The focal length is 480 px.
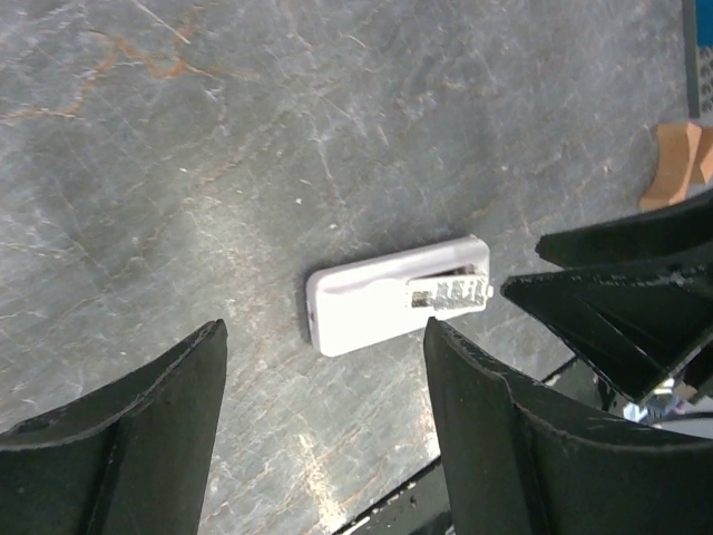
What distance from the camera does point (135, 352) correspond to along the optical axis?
227 mm

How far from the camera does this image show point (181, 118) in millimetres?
219

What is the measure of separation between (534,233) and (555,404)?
310 mm

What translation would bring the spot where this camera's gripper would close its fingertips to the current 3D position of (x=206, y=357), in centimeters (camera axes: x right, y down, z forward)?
(-2.7, 0.2, -3.2)

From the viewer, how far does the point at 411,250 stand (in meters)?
0.309

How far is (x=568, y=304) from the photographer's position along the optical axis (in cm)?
23.6

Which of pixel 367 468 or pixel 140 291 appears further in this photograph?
pixel 367 468

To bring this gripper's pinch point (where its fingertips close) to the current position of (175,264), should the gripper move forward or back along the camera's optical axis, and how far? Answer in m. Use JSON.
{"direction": "forward", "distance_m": 0.081}

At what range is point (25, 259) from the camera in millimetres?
195

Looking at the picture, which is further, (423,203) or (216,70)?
(423,203)

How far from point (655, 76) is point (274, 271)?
380mm

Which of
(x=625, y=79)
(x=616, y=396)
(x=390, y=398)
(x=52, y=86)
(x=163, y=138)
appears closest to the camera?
(x=52, y=86)

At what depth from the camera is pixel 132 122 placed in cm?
20.8

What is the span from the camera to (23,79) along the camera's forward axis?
0.183 m

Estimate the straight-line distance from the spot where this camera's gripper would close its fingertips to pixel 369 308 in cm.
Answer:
12.6

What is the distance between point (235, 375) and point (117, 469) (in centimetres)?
19.7

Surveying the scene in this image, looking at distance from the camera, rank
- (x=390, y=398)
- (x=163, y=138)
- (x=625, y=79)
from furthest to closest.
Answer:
(x=625, y=79), (x=390, y=398), (x=163, y=138)

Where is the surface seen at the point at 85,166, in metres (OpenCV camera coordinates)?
(-0.117, -0.044, 0.201)

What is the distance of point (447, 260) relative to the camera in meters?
0.303

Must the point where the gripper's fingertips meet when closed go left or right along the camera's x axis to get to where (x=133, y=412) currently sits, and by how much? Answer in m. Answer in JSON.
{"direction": "left", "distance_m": 0.026}

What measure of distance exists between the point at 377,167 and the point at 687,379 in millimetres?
184

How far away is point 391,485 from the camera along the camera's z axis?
341 millimetres

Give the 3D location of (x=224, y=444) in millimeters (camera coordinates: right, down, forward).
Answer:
(-74, 98, 263)

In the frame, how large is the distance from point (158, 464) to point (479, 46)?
1.011 feet

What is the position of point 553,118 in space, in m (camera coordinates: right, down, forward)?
(0.145, -0.110, 0.361)

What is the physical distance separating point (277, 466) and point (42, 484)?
255 millimetres

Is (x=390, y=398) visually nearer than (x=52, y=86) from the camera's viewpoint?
No
